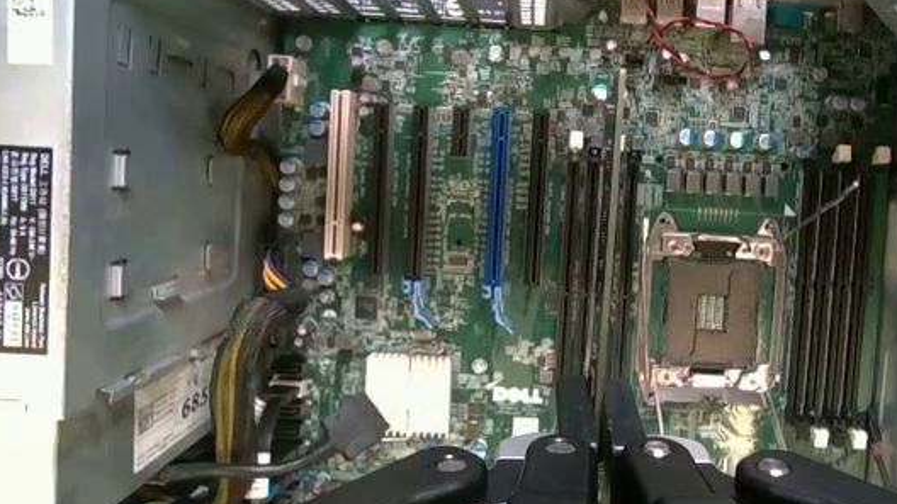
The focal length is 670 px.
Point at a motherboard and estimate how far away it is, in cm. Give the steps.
Location: (517, 211)
Opposite edges: (276, 260), (881, 229)
Size in pixels = sqrt((881 - 276)^2 + (260 - 229)^2) = 606 px
Physical size ≈ 31.2 cm
Distance from the camera = focal length * physical size / size in pixels = 670 * 31.2 / 606 = 34.5 cm
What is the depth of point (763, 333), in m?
0.355
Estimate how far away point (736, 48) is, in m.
0.347
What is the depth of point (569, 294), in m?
0.350
